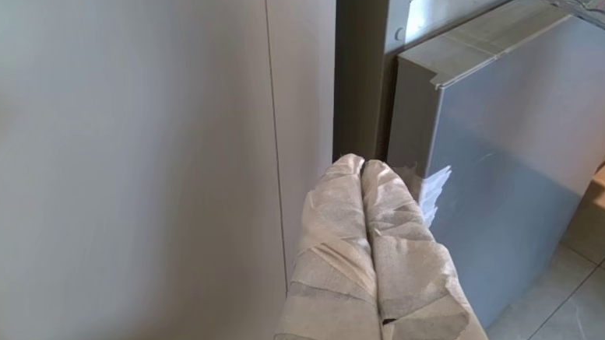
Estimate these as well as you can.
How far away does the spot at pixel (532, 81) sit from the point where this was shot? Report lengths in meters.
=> ~0.506 meters
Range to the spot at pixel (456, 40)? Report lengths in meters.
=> ~0.445 meters
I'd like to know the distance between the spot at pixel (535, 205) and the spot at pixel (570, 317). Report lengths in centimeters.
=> ~47.8 centimeters
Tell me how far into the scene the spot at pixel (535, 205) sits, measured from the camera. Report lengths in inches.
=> ~30.5 inches
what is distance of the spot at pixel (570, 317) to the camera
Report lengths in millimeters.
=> ~1088 millimeters
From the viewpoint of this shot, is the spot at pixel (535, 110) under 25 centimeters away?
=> no
